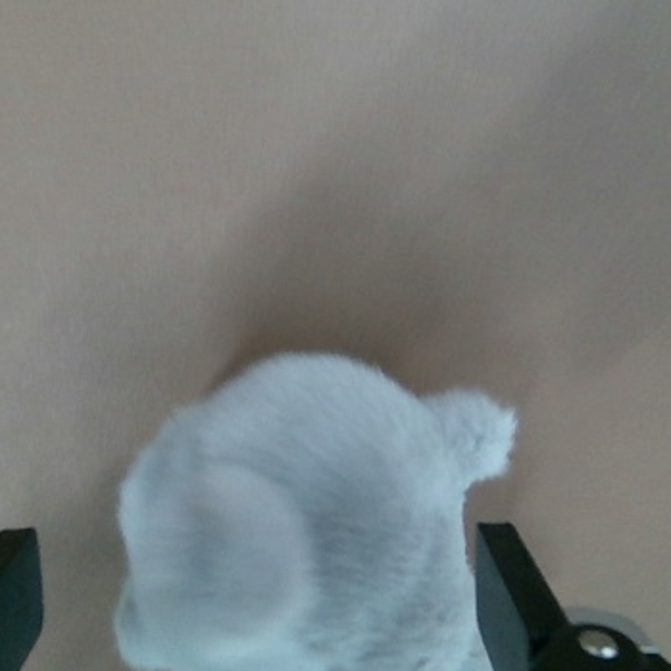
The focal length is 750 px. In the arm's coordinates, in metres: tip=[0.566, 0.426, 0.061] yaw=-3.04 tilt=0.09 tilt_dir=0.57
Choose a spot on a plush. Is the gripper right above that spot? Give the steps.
Plush: at (300, 583)
Spot straight below the gripper: (259, 539)
Gap right in the image ≈ 0.009 m
Gap up in the image ≈ -0.006 m
Image right, in the arm's axes = (cos(yaw), sin(yaw)) = (cos(-3.04), sin(-3.04)) = (-0.995, -0.101)
Image up, in the arm's axes = (-sin(yaw), cos(yaw)) = (0.101, -0.995)
Move = gap right · image right + gap up · image up = 0.009 · (-0.995, -0.101) + (-0.006) · (0.101, -0.995) = (-0.010, 0.005) m
New position = tip + move = (0.566, 0.426) + (-0.010, 0.005) = (0.556, 0.431) m
Length of the move = √((-0.010)² + 0.005²) = 0.011 m
Lined up (within 0.02 m)? 0.011 < 0.02, so yes
